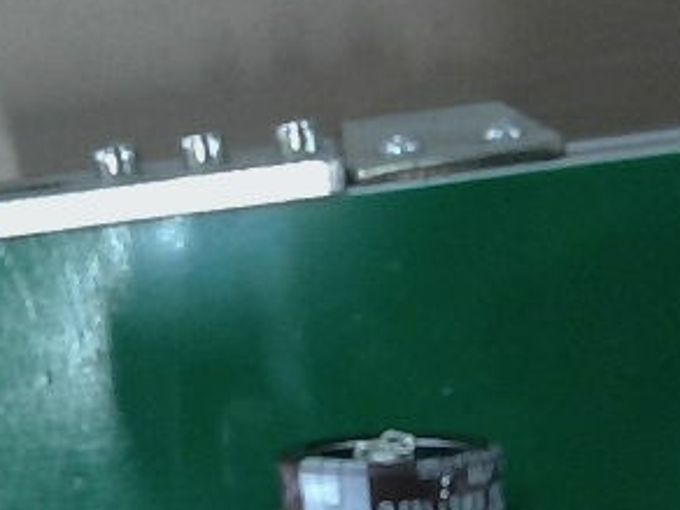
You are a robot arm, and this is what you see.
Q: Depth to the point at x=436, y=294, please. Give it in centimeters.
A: Roughly 16.8 centimeters.
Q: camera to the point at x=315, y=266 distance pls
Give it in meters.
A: Roughly 0.167 meters.
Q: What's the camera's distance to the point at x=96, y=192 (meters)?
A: Roughly 0.160 meters.
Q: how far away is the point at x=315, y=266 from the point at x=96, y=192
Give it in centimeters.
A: Roughly 3.5 centimeters.
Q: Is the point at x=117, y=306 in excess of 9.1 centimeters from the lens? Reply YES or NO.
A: YES.
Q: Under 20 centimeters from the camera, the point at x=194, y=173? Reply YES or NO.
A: YES.
